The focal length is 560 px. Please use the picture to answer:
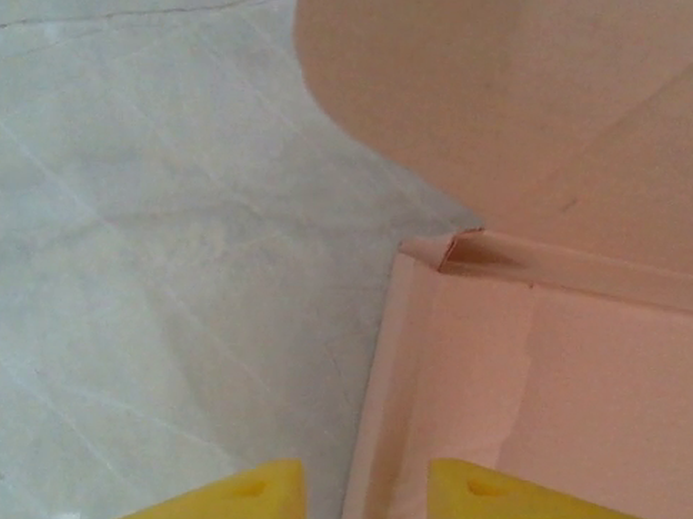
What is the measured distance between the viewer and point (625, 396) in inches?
5.82

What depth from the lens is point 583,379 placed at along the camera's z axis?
0.483 ft

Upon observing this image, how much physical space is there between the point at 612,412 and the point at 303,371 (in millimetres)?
84

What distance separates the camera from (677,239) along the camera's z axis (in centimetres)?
14.5

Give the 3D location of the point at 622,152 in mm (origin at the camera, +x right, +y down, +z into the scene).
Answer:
(71, -28, 143)

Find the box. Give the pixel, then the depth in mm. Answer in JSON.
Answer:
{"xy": [627, 403], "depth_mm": 148}

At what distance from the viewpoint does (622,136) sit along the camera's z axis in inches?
5.61

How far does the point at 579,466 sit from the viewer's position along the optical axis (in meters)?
0.149

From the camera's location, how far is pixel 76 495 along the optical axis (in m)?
0.132

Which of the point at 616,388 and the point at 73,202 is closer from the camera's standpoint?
the point at 73,202

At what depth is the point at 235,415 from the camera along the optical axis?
13.5cm

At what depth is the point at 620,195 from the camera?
14.4 cm

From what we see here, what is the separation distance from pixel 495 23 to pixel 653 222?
0.216 ft

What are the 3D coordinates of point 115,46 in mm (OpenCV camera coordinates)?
(-51, -47, 126)

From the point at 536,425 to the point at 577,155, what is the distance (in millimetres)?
72

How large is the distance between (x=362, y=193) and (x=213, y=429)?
6.7 cm
